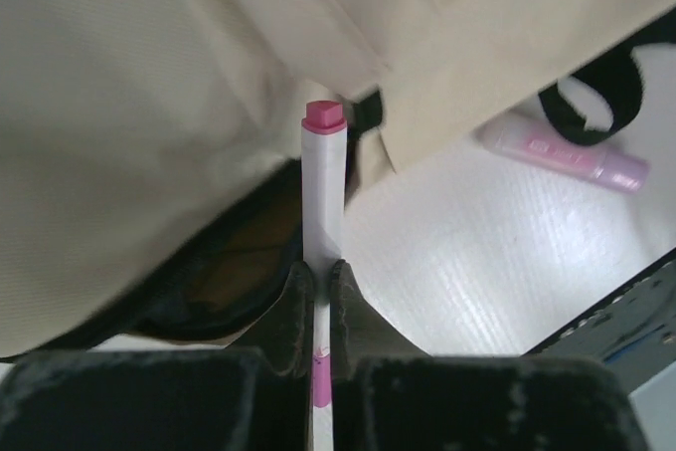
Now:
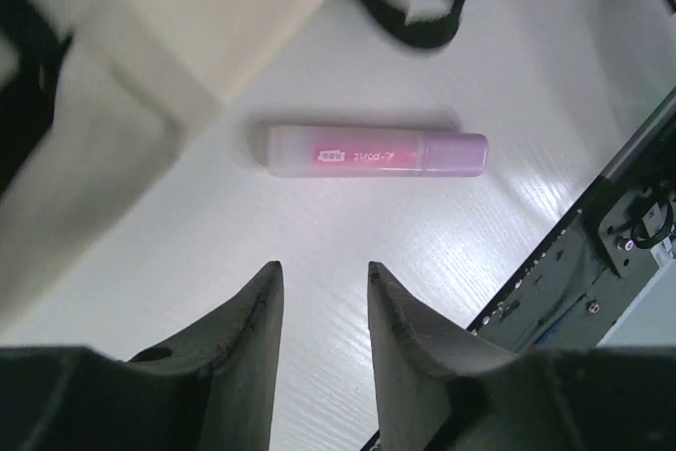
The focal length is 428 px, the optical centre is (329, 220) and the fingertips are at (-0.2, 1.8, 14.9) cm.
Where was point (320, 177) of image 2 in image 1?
[520, 162]
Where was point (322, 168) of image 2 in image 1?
[526, 155]
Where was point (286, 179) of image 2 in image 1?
[496, 156]
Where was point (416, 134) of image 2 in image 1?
[602, 148]
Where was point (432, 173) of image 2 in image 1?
[601, 182]
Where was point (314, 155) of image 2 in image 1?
[527, 142]
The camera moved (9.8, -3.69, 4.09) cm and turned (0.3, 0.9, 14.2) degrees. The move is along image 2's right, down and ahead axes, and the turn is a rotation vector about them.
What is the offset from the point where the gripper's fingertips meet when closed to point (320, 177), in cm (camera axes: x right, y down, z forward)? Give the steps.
Same point in image 1: (520, 162)
Lens distortion: small
With the camera's turn undone = (520, 162) rotated by (-0.3, -0.9, -14.2) degrees = (492, 121)
Shift in x = 492 - 320 = 172 px
Pixels from centre = 492 - 329 = 163 px
Depth = (focal length * move right - pixels from centre * move ahead) / shift = (428 * 9.8 - 163 * 4.09) / 172 = (4194.4 - 666.67) / 172 = 3527.73 / 172 = 20.5 cm
Right of the camera = (x - centre x) * depth / focal length = (320 - 329) * 20.5 / 428 = -0.4 cm
Down from the camera = (y - centre y) * depth / focal length = (177 - 220) * 20.5 / 428 = -2.1 cm
From the fingertips = (right, down, depth) - fingertips = (-0.4, -2.1, 20.5) - (-0.2, 1.8, 14.9) = (-0.2, -3.9, 5.6) cm
Would the fingertips close on that exact spot? no
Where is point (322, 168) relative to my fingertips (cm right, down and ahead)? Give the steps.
Same point in image 1: (526, 155)
Lens distortion: small
With the camera's turn undone = (526, 155) rotated by (-0.3, -0.9, -14.2) degrees = (496, 113)
Shift in x = 496 - 322 = 174 px
Pixels from centre = 496 - 329 = 167 px
Depth = (focal length * move right - pixels from centre * move ahead) / shift = (428 * 9.8 - 167 * 4.09) / 174 = (4194.4 - 683.03) / 174 = 3511.37 / 174 = 20.2 cm
Right of the camera = (x - centre x) * depth / focal length = (322 - 329) * 20.2 / 428 = -0.3 cm
Down from the camera = (y - centre y) * depth / focal length = (168 - 220) * 20.2 / 428 = -2.5 cm
From the fingertips = (right, down, depth) - fingertips = (-0.3, -2.5, 20.2) - (-0.2, 1.8, 14.9) = (-0.1, -4.3, 5.3) cm
Would the fingertips close on that exact spot? no
